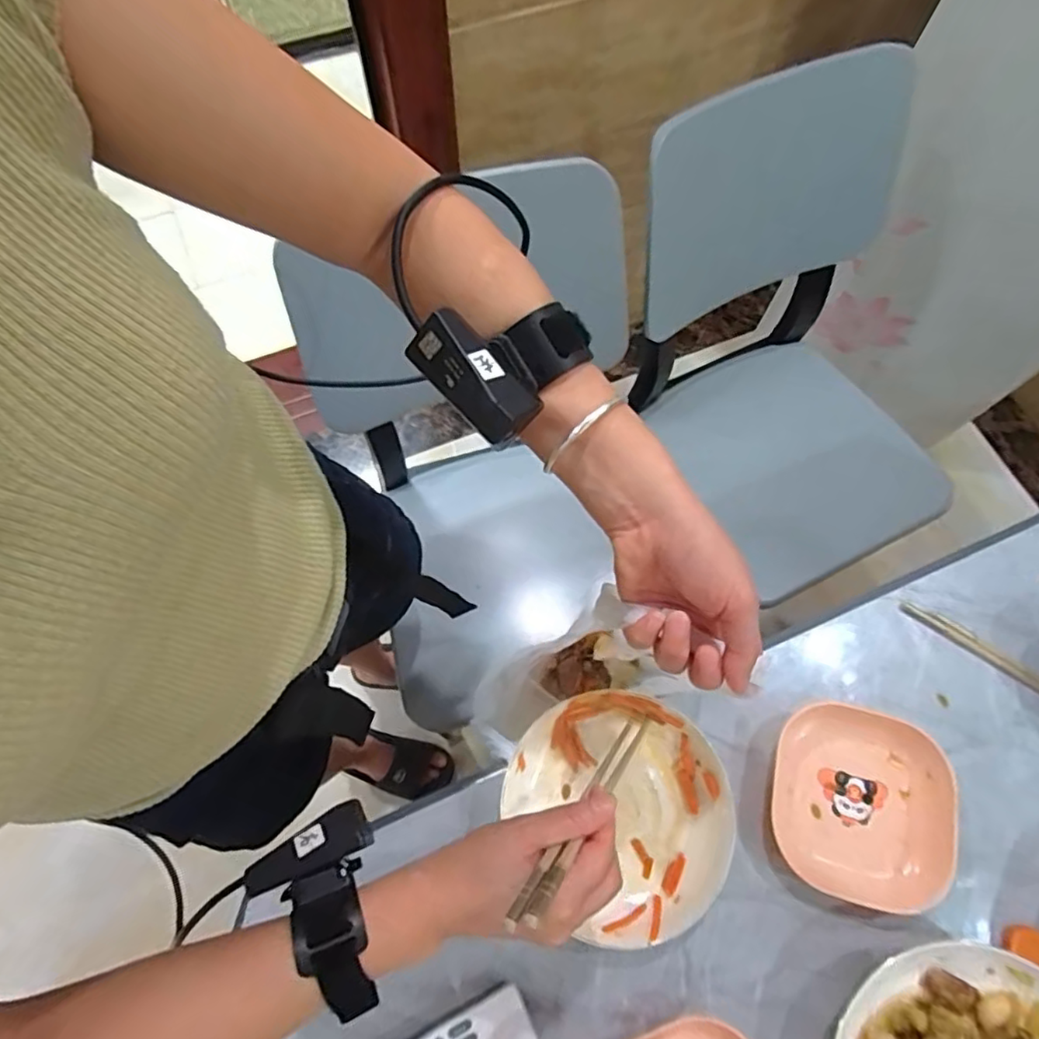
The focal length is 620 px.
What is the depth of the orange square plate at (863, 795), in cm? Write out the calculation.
Edges: (863, 707), (863, 908)
True size ≈ 16.1 cm
Size in the image = 908 - 707 = 201 px
Distance from the camera = focal length * true size / size in the image = 620 * 16.1 / 201 = 49.7 cm
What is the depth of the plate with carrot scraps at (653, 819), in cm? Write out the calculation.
Edges: (617, 690), (617, 951)
True size ≈ 20.6 cm
Size in the image = 951 - 690 = 261 px
Distance from the camera = focal length * true size / size in the image = 620 * 20.6 / 261 = 48.9 cm
